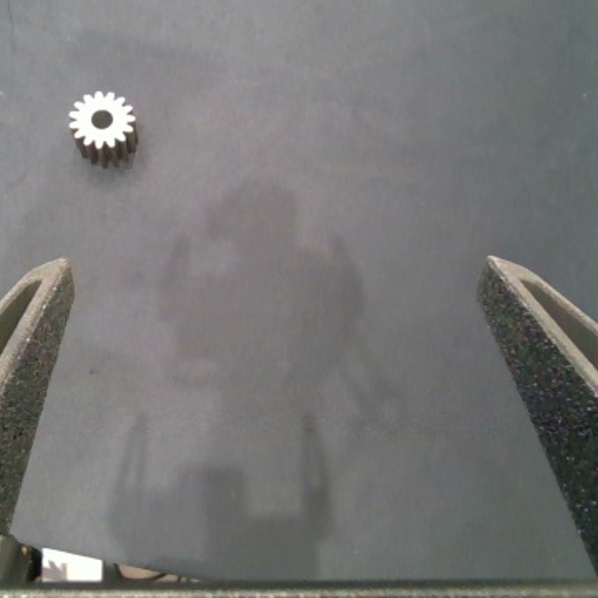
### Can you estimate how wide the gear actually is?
Around 1.6 inches.

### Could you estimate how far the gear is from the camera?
Around 14.1 inches.

